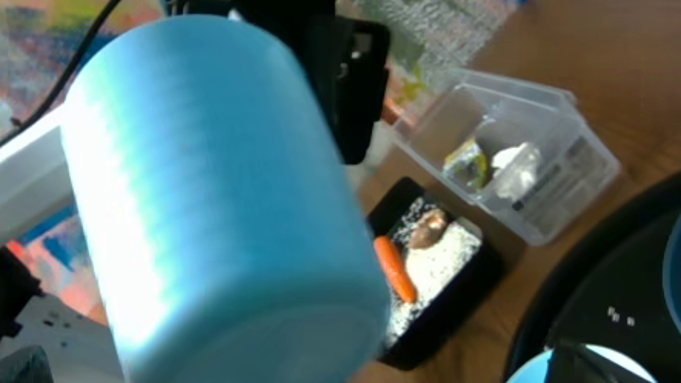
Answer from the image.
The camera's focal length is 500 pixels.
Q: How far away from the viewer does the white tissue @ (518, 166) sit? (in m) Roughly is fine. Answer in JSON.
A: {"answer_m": 0.47}
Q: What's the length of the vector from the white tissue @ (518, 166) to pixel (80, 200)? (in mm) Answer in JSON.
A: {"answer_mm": 416}
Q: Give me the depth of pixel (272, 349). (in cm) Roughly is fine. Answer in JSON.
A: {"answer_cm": 10}
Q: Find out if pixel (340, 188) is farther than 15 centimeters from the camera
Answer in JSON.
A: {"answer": false}
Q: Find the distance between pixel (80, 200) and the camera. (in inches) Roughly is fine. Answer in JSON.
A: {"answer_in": 5}
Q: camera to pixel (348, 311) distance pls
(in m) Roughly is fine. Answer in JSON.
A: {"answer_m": 0.10}
